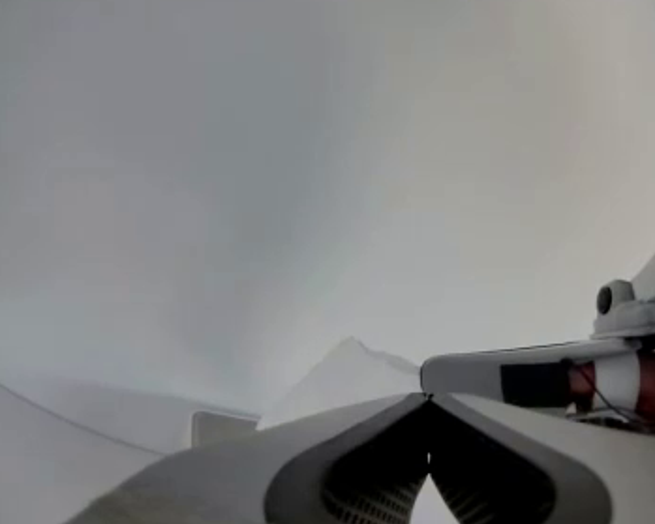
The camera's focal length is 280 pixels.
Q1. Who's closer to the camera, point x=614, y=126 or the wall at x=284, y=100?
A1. Should be the wall at x=284, y=100.

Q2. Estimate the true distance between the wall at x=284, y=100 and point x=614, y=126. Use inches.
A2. Around 27.0 inches, point to point.

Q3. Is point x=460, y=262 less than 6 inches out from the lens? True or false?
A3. False

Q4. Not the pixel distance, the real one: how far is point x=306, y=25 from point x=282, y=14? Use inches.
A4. That's roughly 0.9 inches.

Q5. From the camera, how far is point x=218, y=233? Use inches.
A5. Close to 9.4 inches.

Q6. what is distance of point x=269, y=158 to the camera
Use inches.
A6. It's 9.2 inches away.

